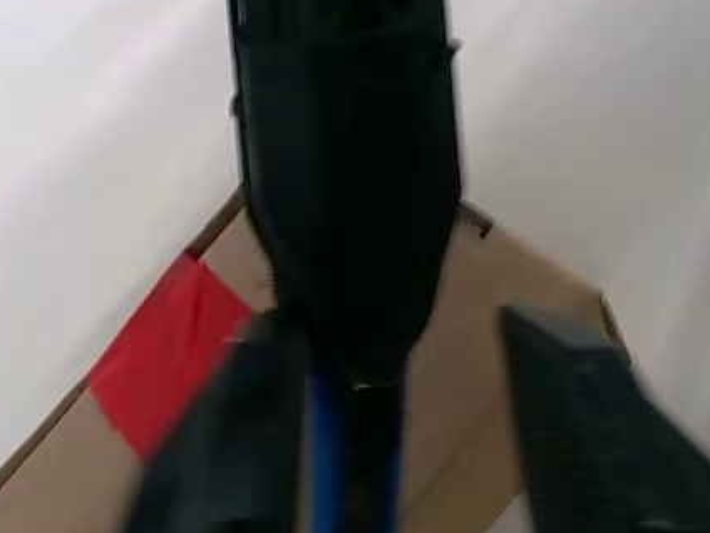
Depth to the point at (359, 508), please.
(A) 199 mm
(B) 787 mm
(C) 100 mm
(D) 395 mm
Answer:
C
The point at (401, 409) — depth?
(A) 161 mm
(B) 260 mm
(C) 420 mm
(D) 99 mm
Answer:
D
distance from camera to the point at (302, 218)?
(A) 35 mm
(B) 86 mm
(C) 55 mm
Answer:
B
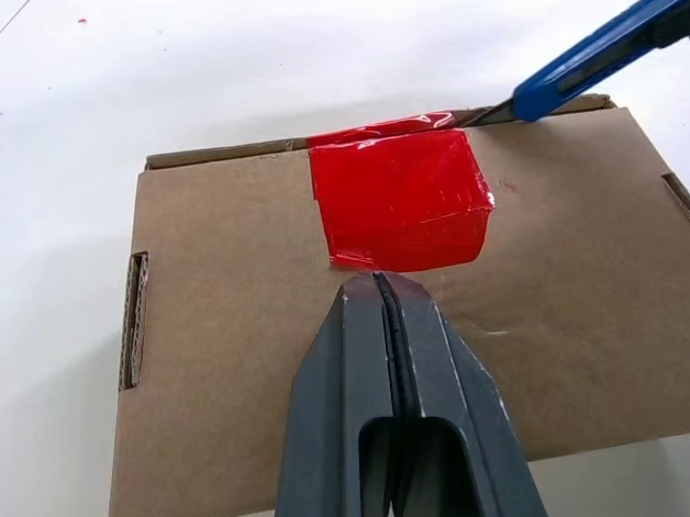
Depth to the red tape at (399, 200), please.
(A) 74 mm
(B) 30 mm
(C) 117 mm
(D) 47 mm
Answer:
C
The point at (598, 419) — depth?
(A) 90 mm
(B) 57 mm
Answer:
A
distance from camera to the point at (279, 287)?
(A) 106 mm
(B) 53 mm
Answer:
A
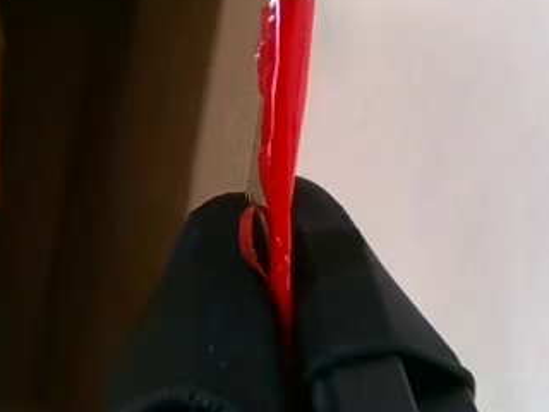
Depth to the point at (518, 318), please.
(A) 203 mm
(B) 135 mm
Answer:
A
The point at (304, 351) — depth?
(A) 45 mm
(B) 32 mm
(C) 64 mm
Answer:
C
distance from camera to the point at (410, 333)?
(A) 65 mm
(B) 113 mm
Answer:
A
